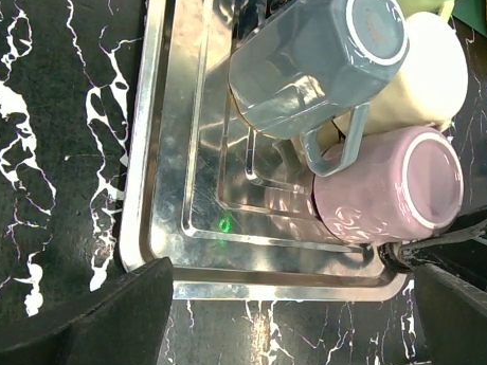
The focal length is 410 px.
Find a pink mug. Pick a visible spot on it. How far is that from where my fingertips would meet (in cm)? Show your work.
Where the fingertips would meet: pixel (295, 274), depth ≈ 14.9 cm
Pink mug: pixel (390, 189), depth ≈ 28.1 cm
Forward = object depth − fingertip depth = 28.1 − 14.9 = 13.2 cm
Right of the fingertips ≈ 6.2 cm
Down from the fingertips ≈ -4.0 cm
Total distance = √(forward² + right² + down²) = √(13.2² + 6.2² + (-4.0)²) = 15.1 cm
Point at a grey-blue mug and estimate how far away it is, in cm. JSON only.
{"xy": [310, 58], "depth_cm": 23.4}
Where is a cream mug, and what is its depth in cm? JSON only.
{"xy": [427, 80], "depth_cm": 29.9}
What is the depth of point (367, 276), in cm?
37.3
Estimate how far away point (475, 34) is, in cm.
49.5
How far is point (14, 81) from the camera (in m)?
0.226
